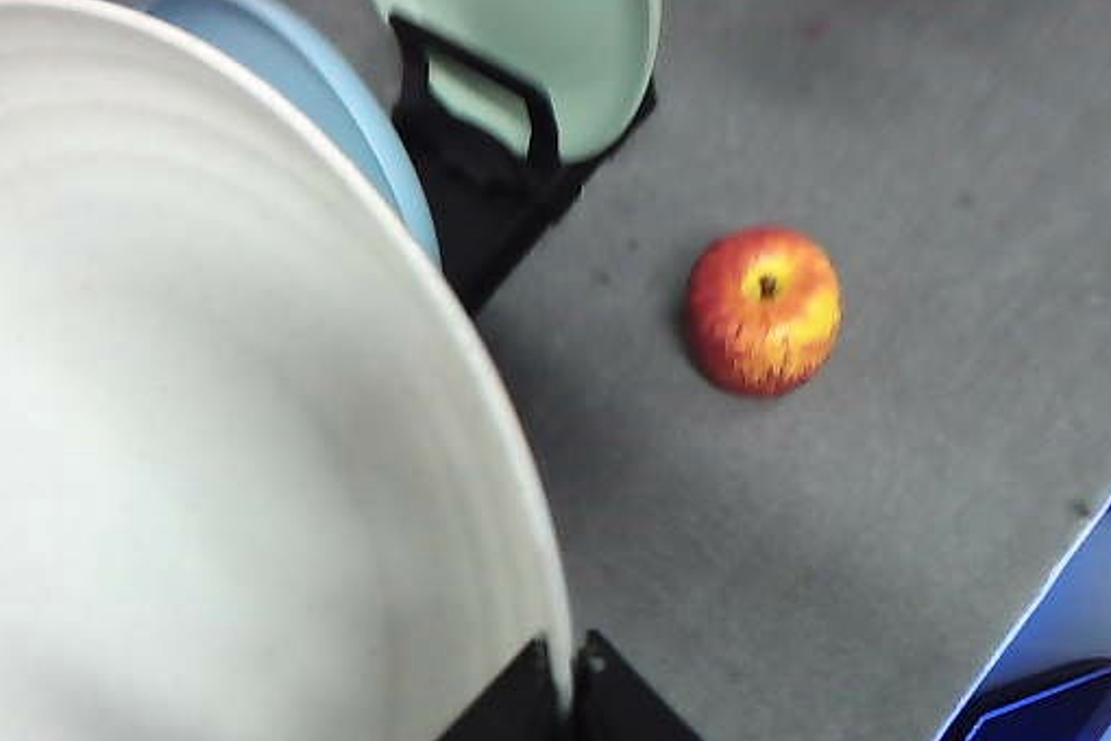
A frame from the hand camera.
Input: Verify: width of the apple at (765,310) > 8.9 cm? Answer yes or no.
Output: no
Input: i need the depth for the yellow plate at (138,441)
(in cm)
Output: 18.2 cm
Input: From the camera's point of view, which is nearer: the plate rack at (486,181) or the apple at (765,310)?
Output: the apple
